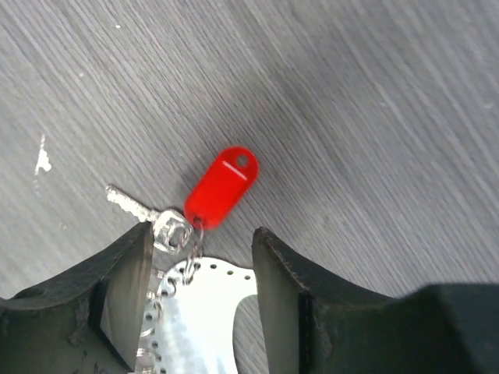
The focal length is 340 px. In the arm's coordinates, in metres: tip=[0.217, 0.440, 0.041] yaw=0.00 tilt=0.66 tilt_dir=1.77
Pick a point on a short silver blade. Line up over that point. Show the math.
Short silver blade: pixel (132, 206)
Spot straight below the gripper: (209, 215)
Error right in the picture ~ -0.044 m
Error up in the picture ~ 0.002 m
Picture right, in the arm's axes = (cos(yaw), sin(yaw)) = (cos(0.00), sin(0.00)) = (1.000, 0.000)
Picture up, in the arm's axes = (-sin(yaw), cos(yaw)) = (0.000, 1.000)
Move = error right * picture right + error up * picture up = -0.044 * (1.000, 0.000) + 0.002 * (0.000, 1.000) = (-0.044, 0.002) m
Target = tip + move = (0.217, 0.440) + (-0.044, 0.002) = (0.173, 0.442) m
Length of the move = sqrt((-0.044)**2 + 0.002**2) = 0.044 m
Lined up before the move (within 0.02 m)? 0.044 >= 0.02, so no
